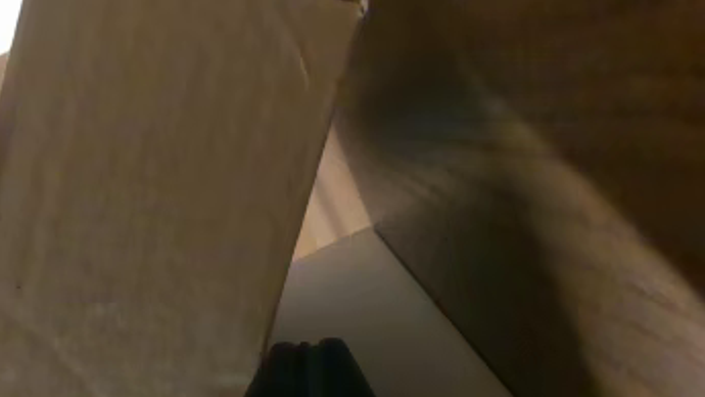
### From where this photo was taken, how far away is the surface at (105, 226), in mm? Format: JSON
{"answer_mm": 76}

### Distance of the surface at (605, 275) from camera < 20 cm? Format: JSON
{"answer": true}

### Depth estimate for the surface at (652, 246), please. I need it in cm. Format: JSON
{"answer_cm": 6.9}

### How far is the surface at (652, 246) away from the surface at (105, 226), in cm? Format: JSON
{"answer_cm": 6.0}

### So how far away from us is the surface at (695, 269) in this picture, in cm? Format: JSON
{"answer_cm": 6.4}

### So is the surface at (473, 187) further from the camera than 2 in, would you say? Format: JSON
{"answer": true}

